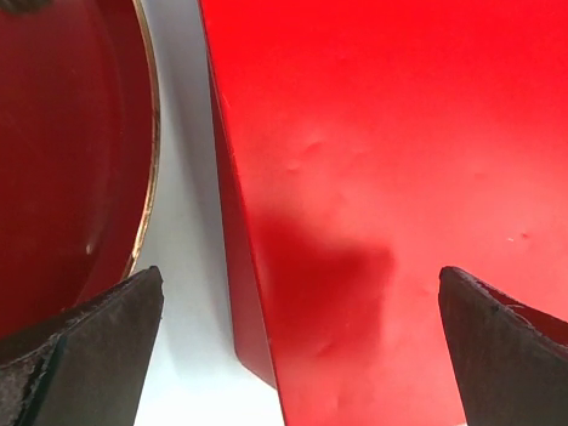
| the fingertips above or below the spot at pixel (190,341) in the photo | above |
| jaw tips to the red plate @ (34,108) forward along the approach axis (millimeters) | 72 |
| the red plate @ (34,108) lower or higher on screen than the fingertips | higher |
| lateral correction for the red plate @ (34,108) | left |
